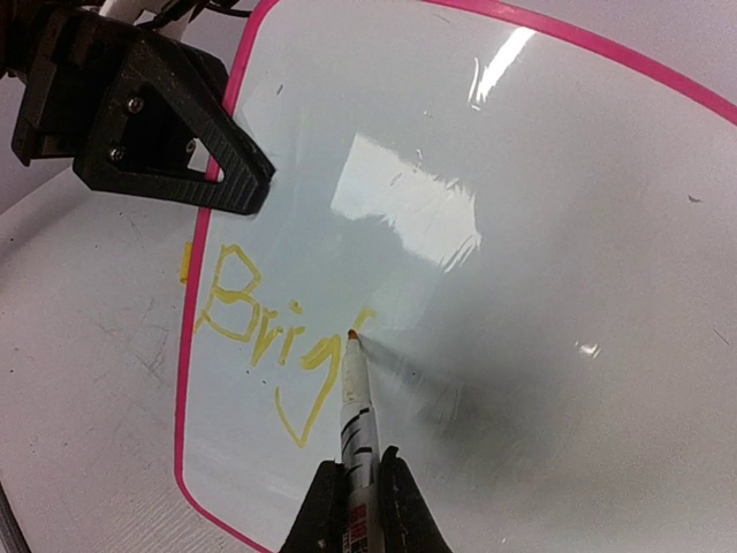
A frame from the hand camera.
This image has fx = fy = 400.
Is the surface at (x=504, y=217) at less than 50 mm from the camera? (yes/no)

No

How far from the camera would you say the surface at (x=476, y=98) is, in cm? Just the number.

10.6

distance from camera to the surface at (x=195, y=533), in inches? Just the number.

8.4

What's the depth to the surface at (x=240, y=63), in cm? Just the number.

12.9

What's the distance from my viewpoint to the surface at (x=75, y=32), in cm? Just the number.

10.1

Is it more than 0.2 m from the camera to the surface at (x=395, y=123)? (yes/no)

No

